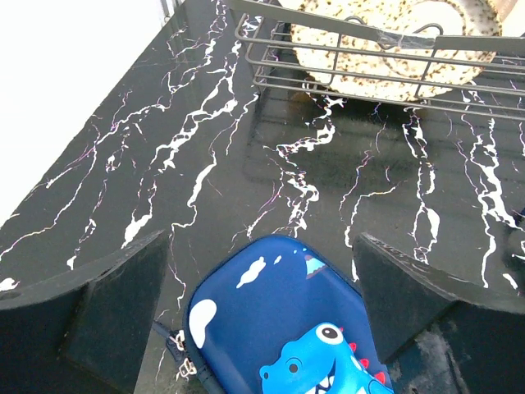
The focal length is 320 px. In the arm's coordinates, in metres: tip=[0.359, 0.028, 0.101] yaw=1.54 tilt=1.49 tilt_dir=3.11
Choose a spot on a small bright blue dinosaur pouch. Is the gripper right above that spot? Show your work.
Small bright blue dinosaur pouch: pixel (276, 324)
Spot straight below the gripper: (262, 281)
Error right in the picture ≈ 0.008 m
Error up in the picture ≈ -0.025 m
Picture right, in the arm's axes = (cos(yaw), sin(yaw)) = (cos(1.54), sin(1.54)) = (0.031, 1.000)
Picture up, in the arm's axes = (-sin(yaw), cos(yaw)) = (-1.000, 0.031)
Move = error right × picture right + error up × picture up = 0.008 × (0.031, 1.000) + (-0.025) × (-1.000, 0.031) = (0.025, 0.007) m
New position = tip + move = (0.359, 0.028) + (0.025, 0.007) = (0.384, 0.035) m
Distance to move = √(0.025² + 0.007²) = 0.026 m
Lined up (within 0.02 m)? 0.026 ≥ 0.02, so no
